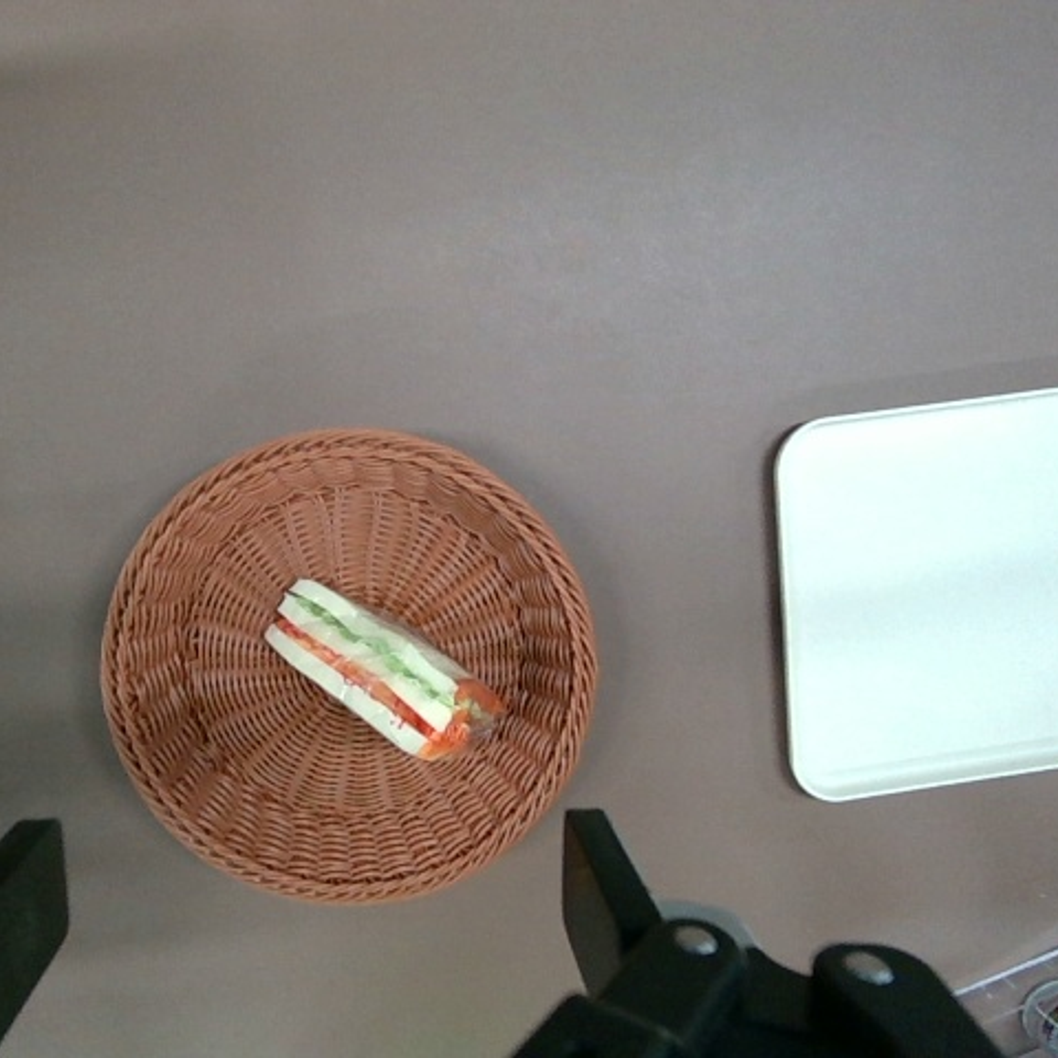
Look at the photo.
Query: Can I get the width of the sandwich?
(A) 8.1 centimeters
(B) 5.2 centimeters
Result: (B)
